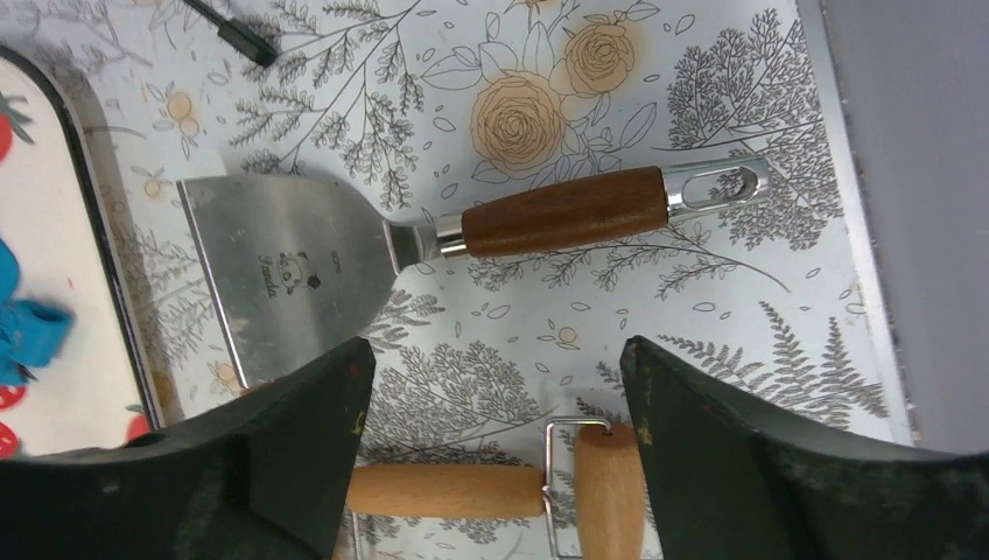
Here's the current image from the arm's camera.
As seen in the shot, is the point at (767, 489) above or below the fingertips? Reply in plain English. In the shot, the point at (767, 489) is below the fingertips.
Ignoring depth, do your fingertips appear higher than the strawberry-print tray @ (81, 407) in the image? Yes.
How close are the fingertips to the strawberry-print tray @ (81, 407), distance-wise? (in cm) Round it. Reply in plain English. The distance separating the strawberry-print tray @ (81, 407) from the fingertips is 26 cm.
